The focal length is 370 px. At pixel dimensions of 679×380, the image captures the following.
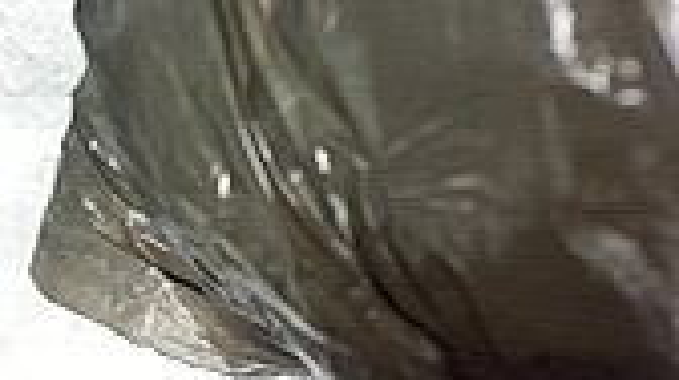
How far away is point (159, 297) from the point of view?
7.24 inches

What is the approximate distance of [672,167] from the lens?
78 millimetres

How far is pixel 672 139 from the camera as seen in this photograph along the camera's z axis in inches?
3.00
